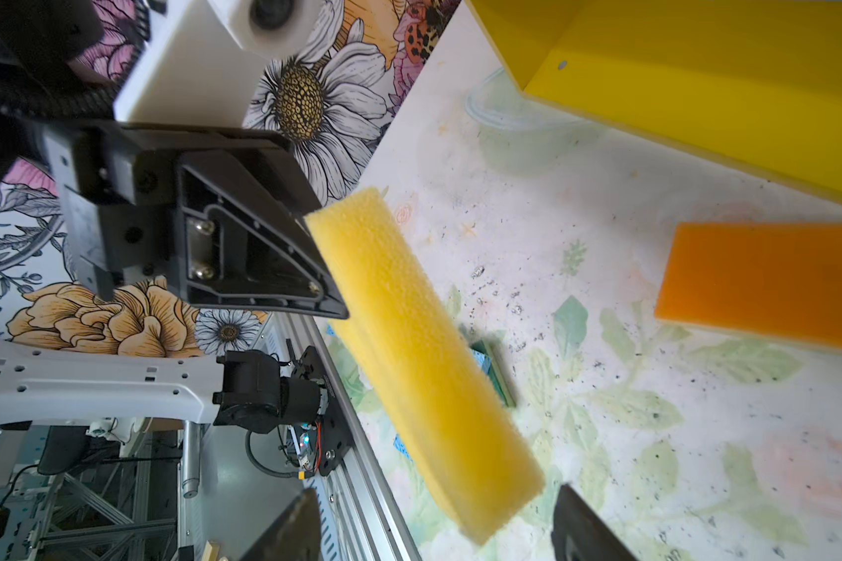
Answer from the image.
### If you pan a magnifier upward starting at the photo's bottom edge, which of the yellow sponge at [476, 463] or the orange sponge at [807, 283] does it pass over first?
the yellow sponge

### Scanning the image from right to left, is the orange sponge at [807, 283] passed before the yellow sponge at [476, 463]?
yes

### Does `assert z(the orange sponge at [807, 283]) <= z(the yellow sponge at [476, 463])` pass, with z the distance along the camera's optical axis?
no

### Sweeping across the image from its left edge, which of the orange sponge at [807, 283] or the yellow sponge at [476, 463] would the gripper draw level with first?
the yellow sponge

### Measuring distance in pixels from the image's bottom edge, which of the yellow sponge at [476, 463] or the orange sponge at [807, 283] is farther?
the orange sponge

